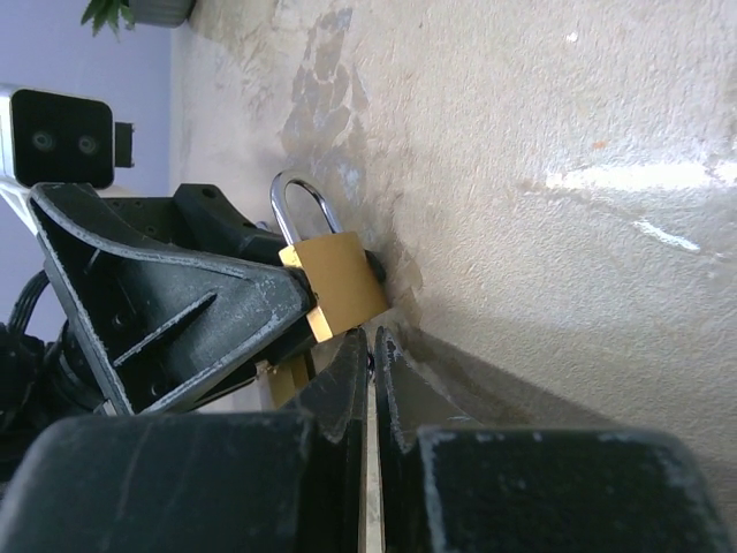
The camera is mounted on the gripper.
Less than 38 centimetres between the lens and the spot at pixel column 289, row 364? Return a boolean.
true
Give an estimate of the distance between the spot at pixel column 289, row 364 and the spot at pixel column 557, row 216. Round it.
About 15 centimetres.
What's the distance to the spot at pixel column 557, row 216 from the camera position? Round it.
That's 11 centimetres.
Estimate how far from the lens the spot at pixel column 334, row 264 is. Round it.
Roughly 15 centimetres from the viewpoint.
